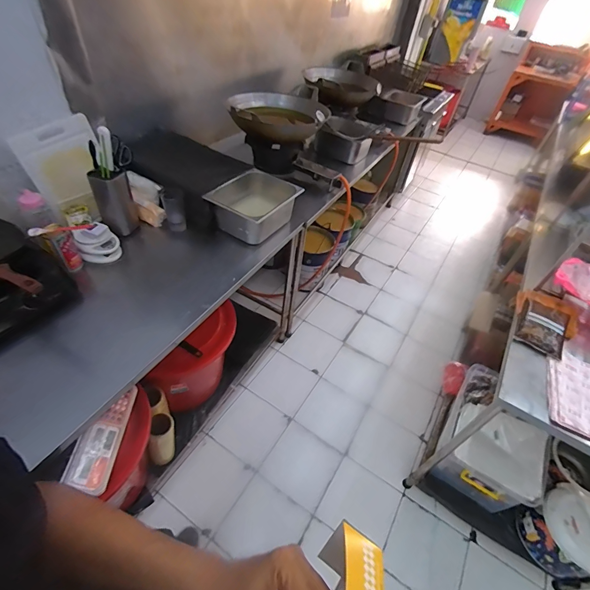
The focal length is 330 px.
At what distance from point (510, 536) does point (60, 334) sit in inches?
66.88

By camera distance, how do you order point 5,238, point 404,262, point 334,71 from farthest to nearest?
point 404,262 > point 334,71 > point 5,238

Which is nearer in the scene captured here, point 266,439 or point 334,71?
point 266,439

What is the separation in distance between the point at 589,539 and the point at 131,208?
1.879m

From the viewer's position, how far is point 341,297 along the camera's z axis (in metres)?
2.308

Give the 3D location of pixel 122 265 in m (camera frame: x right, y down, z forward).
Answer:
(-0.559, -0.095, 1.083)

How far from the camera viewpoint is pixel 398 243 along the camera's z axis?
278.9 centimetres

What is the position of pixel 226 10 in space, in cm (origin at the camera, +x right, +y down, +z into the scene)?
(-31.8, -131.7, 154.4)

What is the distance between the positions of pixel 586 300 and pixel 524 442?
55.6 cm

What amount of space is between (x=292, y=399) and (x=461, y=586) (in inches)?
38.11

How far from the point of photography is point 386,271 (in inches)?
100.50

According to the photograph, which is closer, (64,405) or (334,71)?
(64,405)

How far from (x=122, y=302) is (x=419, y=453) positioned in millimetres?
1453

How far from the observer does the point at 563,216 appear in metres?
1.525

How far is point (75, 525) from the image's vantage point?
34.9 centimetres

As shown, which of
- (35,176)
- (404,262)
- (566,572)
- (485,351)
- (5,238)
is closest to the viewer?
(5,238)

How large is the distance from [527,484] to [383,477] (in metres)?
0.551

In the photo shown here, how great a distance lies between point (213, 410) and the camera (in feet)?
5.030

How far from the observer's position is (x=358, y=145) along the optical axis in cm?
182.0

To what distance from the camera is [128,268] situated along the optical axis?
3.529ft

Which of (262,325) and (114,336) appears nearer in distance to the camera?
(114,336)

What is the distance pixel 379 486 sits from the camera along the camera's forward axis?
1.469 m

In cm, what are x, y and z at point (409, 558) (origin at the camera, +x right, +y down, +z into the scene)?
(45.3, 104.5, 132.3)
